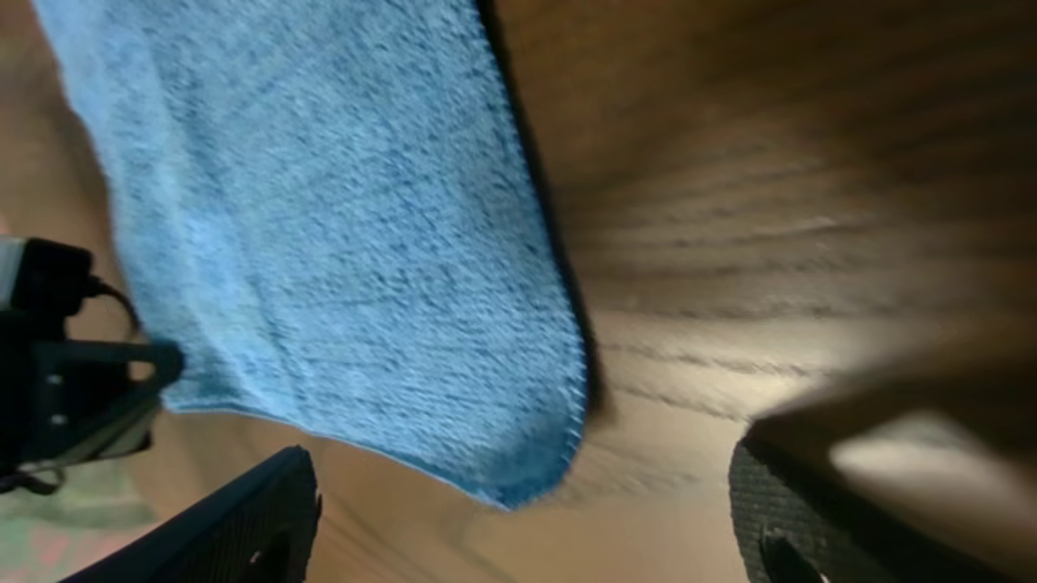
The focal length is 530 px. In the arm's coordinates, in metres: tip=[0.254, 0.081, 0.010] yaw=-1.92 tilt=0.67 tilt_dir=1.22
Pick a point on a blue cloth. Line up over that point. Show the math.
Blue cloth: at (332, 242)
Going straight down, the gripper lands at: (590, 410)
Offset right in the image ≈ -0.093 m
Offset up in the image ≈ 0.017 m
Image right, in the arm's axes = (cos(yaw), sin(yaw)) = (cos(-1.92), sin(-1.92)) = (-0.342, -0.940)
Image up, in the arm's axes = (-sin(yaw), cos(yaw)) = (0.940, -0.342)
Move = offset right · image right + offset up · image up = -0.093 · (-0.342, -0.940) + 0.017 · (0.940, -0.342) = (0.048, 0.082) m
New position = tip + move = (0.254, 0.081) + (0.048, 0.082) = (0.302, 0.163) m
Length of the move = √(0.048² + 0.082²) = 0.095 m
Lined up before the move (within 0.02 m)? 0.095 ≥ 0.02, so no
